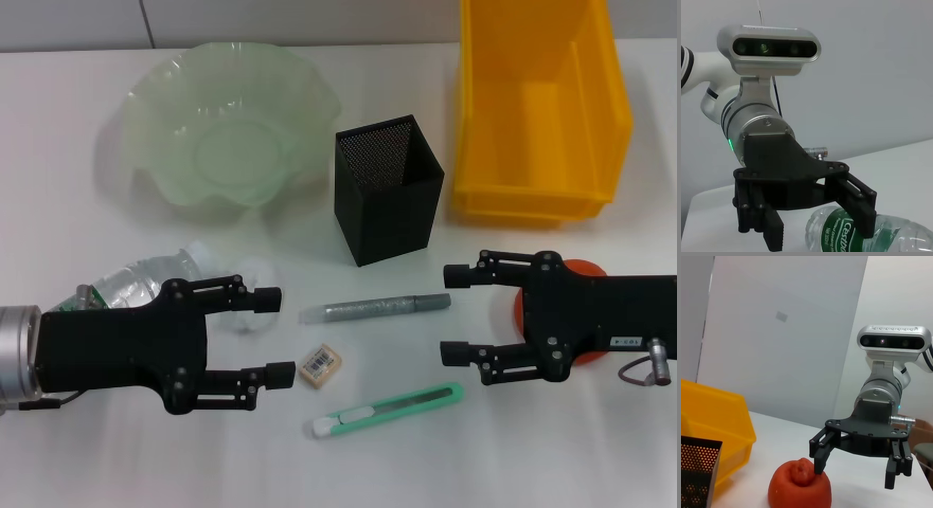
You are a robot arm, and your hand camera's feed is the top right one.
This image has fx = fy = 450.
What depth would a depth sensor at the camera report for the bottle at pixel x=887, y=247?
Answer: about 0.430 m
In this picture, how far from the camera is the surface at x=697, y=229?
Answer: about 0.671 m
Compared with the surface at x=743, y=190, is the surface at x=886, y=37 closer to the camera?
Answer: no
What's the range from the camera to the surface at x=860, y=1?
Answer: about 0.840 m
